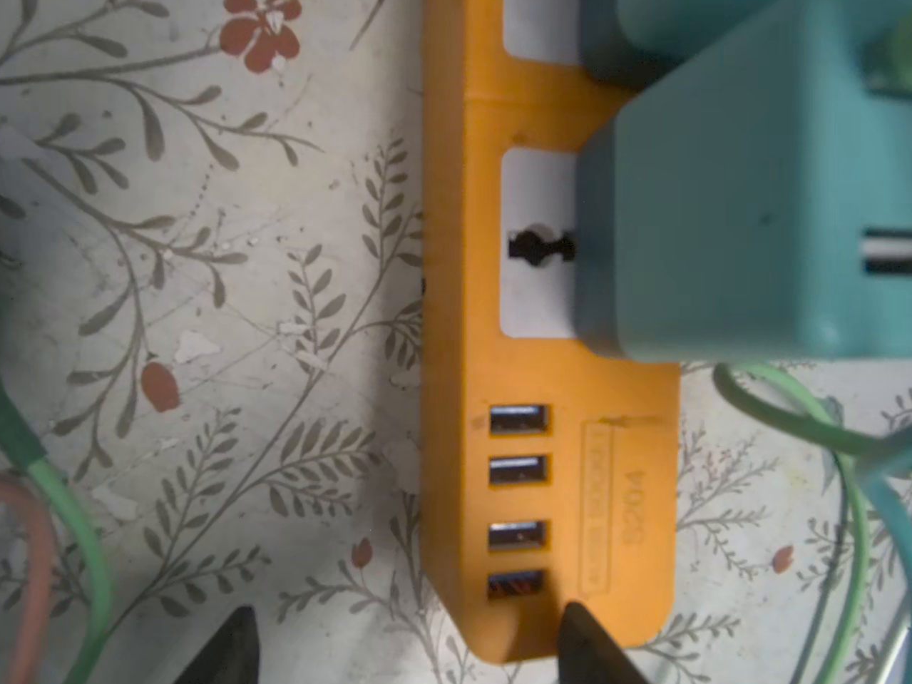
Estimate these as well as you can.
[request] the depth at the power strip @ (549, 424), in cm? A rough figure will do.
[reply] 10 cm
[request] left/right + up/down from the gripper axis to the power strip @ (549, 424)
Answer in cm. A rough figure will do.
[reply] right 3 cm, up 3 cm
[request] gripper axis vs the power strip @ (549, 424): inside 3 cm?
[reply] no
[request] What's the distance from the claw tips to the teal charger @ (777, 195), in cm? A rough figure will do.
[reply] 9 cm
